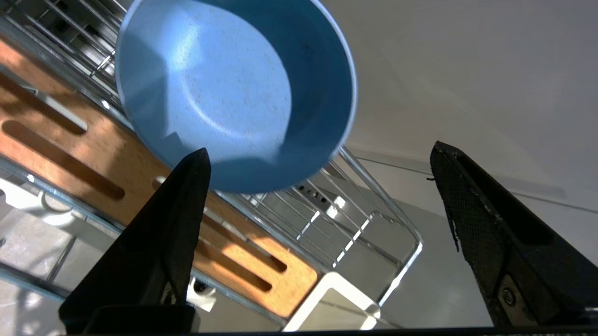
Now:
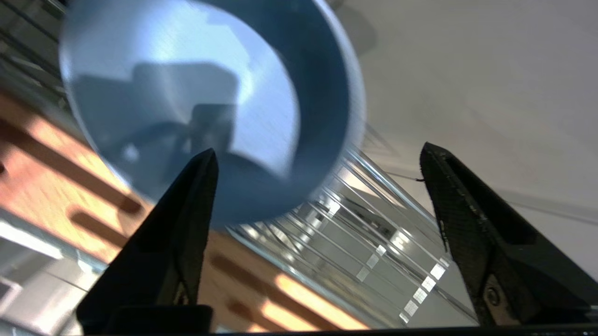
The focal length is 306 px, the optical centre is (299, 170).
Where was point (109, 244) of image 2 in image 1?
[49, 165]
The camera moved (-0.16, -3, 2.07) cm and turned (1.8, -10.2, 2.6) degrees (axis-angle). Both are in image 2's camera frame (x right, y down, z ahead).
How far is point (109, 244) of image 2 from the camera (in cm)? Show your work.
Same point in image 1: (49, 165)
Lens distortion: small
Corrected for the turn = (49, 165) rotated by (-1.8, 10.2, -2.6) degrees = (129, 184)
Shift in y = 184 − 244 = -60 px
Pixels from centre = 184 − 170 = 14 px
Depth = (focal length × move down − pixels from centre × move ahead) / shift = (306 × (-3) − 14 × 2.07) / (-60) = (-918 − 28.98) / (-60) = -946.98 / (-60) = 15.8 cm
